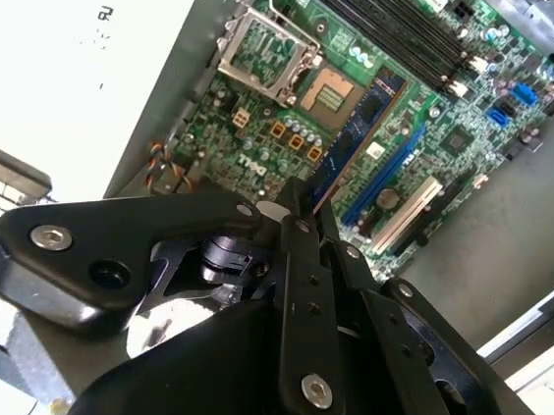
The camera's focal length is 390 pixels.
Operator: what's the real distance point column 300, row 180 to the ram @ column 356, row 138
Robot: 3.3 cm.
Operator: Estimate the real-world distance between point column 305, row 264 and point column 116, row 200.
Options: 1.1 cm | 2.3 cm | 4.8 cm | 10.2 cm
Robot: 4.8 cm
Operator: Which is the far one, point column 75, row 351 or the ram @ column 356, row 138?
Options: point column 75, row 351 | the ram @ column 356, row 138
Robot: the ram @ column 356, row 138
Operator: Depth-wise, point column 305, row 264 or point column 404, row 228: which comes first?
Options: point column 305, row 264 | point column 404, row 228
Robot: point column 305, row 264
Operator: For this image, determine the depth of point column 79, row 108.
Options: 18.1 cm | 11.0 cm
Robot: 18.1 cm
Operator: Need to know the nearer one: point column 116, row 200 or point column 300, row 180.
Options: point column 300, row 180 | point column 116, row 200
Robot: point column 116, row 200
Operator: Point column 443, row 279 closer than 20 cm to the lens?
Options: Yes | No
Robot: No
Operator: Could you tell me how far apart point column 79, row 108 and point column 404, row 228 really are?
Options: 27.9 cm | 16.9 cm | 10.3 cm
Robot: 27.9 cm
